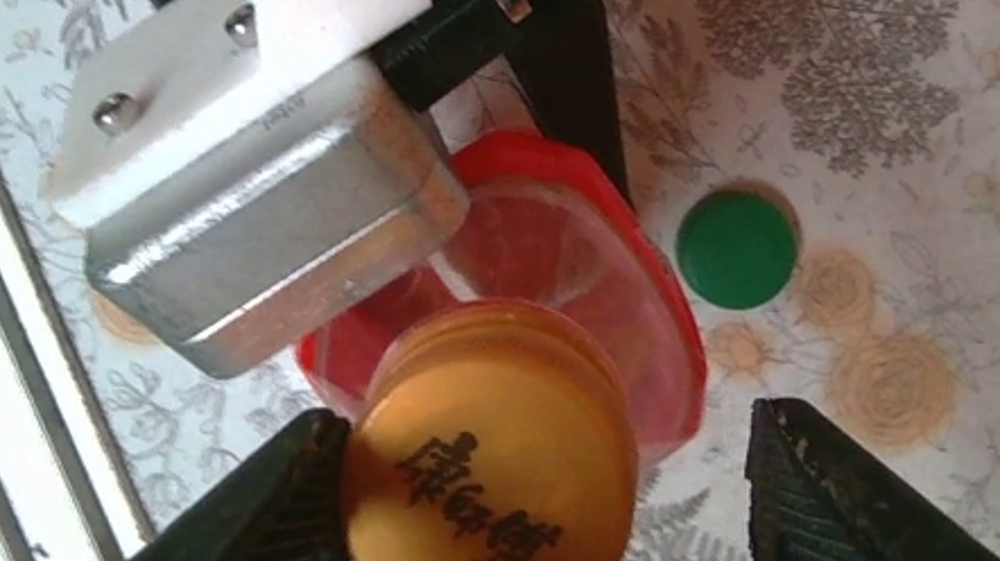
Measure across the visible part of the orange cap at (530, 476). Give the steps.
True size: about 2.9 cm
Edge pixels: (347, 463), (636, 485)
Size in the image = sqrt((636 - 347)^2 + (485 - 463)^2) = 290 px
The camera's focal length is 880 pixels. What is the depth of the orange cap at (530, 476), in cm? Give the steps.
Distance = focal length * true size / size in the image = 880 * 2.9 / 290 = 8.8 cm
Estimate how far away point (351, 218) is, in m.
0.103
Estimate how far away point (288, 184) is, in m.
0.099
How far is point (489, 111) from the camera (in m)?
0.299
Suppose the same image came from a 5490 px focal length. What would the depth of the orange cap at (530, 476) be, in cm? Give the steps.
Distance = focal length * true size / size in the image = 5490 * 2.9 / 290 = 54.9 cm
